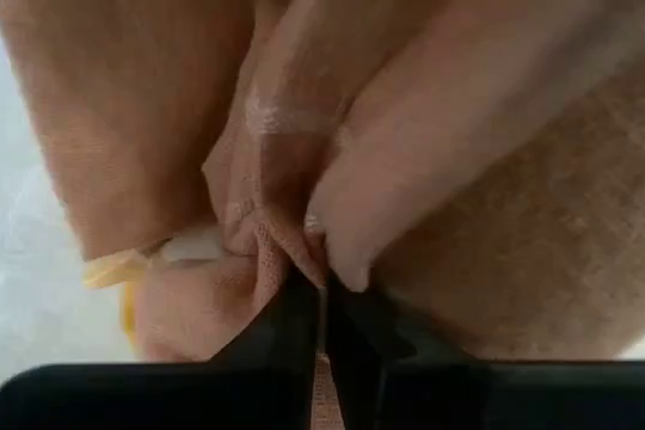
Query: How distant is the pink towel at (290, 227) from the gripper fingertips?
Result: 0.9 inches
